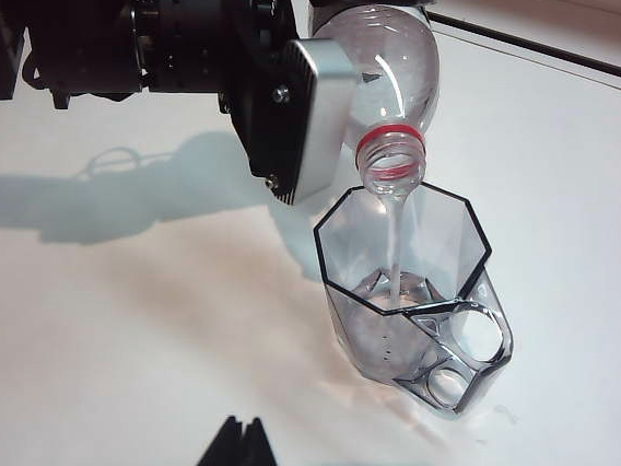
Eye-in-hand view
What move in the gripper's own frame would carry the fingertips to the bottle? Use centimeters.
Go 4.8 cm right, 4.3 cm up and 16.9 cm forward.

